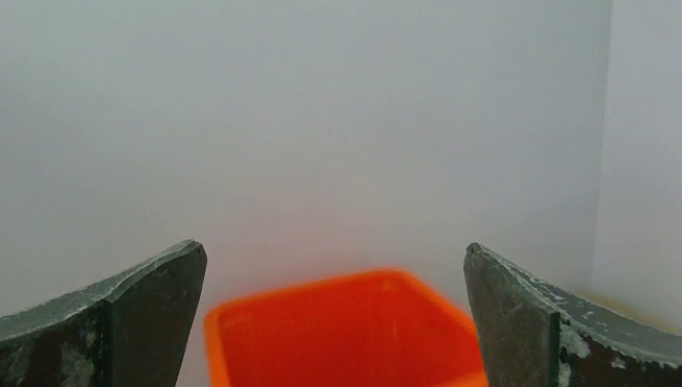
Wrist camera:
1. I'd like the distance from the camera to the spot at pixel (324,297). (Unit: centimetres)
Somewhere near 67.3 cm.
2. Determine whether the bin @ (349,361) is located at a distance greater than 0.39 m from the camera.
yes
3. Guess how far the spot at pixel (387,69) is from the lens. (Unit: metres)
It's 0.686 m away.
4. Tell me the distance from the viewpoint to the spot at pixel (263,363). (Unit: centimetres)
That's 63.9 cm.
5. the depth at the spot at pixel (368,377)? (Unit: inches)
Around 27.9 in.
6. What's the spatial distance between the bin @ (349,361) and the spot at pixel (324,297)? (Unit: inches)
roughly 4.5 in
